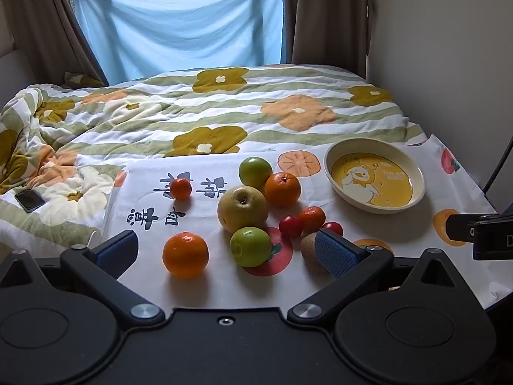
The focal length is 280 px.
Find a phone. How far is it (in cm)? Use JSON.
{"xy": [28, 199], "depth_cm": 76.4}
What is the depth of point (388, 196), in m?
0.422
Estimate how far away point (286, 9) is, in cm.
140.9
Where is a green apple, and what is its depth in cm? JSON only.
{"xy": [250, 244], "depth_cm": 34.1}
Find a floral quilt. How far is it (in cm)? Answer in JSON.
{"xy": [65, 144], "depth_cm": 102.1}
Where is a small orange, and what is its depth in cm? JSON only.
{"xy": [184, 257], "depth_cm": 33.2}
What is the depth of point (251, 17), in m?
1.532
